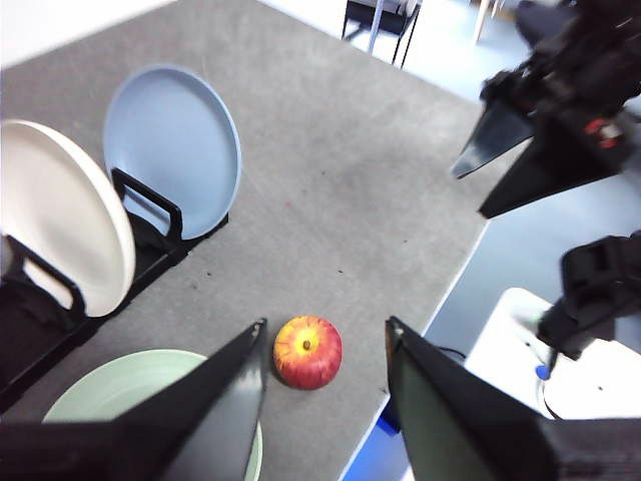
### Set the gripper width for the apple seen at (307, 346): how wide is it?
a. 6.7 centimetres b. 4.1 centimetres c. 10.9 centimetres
a

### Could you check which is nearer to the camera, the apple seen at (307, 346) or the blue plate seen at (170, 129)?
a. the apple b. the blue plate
a

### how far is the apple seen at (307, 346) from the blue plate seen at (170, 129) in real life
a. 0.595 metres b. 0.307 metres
b

